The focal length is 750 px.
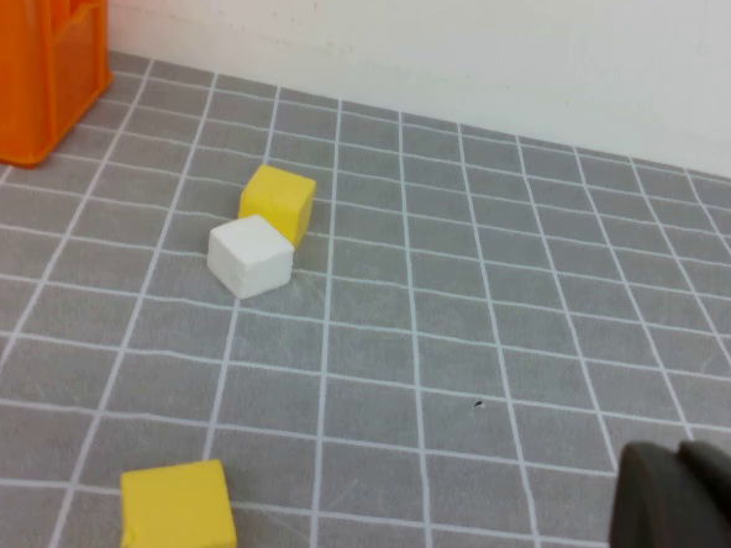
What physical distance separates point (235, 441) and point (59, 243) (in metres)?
0.159

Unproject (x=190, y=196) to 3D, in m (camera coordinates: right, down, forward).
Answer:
(-0.109, -0.048, 0.470)

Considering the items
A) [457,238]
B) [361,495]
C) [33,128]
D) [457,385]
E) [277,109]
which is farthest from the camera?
[277,109]

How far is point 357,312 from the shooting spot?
420 millimetres

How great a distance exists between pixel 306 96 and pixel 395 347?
0.919 feet

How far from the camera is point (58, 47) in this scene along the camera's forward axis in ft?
1.463

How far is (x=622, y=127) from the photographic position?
639 millimetres

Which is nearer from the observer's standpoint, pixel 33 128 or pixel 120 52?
pixel 33 128

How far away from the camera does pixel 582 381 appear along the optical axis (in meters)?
0.415

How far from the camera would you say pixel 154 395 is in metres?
0.345

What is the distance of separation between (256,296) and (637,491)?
32.4 centimetres

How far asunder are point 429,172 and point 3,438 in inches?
13.70

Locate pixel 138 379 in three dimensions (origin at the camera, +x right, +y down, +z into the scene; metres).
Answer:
(-0.106, 0.049, 0.350)

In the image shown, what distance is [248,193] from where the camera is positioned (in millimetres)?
432

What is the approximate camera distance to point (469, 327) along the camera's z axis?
0.431 metres

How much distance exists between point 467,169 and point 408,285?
0.162 meters

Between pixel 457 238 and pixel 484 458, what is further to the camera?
pixel 457 238

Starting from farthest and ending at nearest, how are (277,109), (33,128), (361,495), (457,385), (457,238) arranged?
(277,109), (457,238), (33,128), (457,385), (361,495)

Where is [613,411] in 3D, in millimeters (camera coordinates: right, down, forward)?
(133, 74, 402)

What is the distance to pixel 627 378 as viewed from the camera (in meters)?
0.426

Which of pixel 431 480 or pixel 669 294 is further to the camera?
pixel 669 294

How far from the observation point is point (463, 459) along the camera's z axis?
355mm

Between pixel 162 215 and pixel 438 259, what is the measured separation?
0.172 metres
